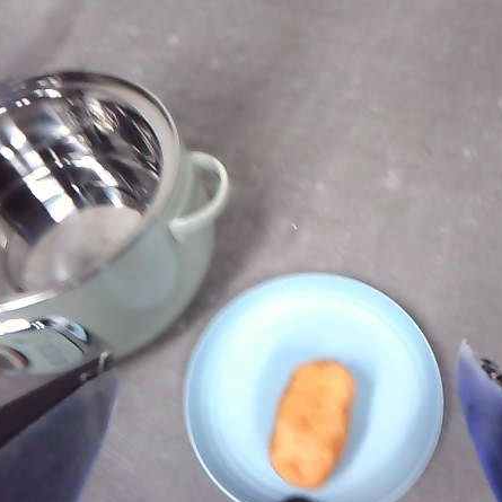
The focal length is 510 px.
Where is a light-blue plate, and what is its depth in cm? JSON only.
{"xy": [292, 320], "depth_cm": 44.5}
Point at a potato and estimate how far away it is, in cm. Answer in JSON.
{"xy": [309, 437], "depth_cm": 34.7}
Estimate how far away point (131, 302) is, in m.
0.382
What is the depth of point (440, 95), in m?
0.577
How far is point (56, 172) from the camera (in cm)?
49.4
